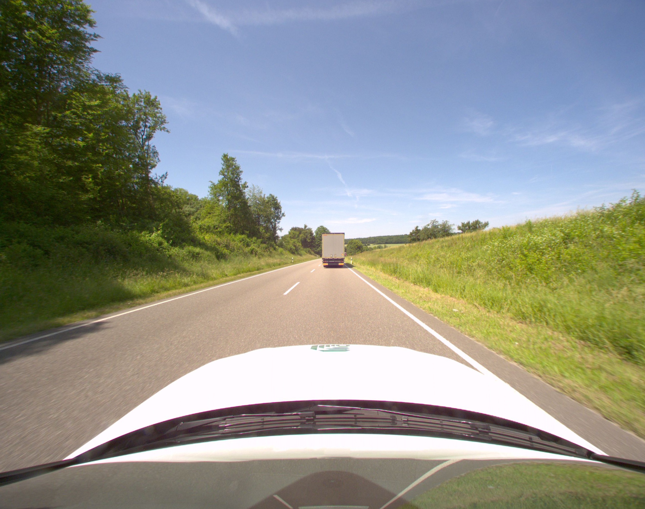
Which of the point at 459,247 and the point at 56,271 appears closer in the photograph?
the point at 56,271

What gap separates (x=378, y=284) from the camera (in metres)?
12.0

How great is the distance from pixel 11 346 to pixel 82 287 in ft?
20.2

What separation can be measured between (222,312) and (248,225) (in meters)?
55.5

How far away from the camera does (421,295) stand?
8280 mm

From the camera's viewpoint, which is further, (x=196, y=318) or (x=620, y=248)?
(x=620, y=248)

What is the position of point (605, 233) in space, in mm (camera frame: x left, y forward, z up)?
(-8664, 7507, 596)

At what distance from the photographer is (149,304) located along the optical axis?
7.57 meters

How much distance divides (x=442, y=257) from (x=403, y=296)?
10.8 meters

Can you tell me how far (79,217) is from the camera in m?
18.9

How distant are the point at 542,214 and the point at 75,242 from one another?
28.7 meters

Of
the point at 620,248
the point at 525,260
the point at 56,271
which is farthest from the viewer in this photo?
the point at 56,271

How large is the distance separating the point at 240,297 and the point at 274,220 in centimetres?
6638

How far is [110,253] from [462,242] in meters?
22.0

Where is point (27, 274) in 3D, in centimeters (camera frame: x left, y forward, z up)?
(1079, 870, -77)

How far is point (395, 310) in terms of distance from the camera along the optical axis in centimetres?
641

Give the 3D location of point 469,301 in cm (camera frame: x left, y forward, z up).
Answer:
(-439, 741, -146)

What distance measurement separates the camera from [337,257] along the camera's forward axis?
85.7 ft

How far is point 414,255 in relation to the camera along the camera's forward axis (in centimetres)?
2452

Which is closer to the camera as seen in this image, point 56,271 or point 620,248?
point 620,248

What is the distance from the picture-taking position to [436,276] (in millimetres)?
9965

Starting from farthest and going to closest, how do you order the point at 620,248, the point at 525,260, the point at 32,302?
1. the point at 525,260
2. the point at 32,302
3. the point at 620,248

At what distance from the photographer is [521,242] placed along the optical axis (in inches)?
394
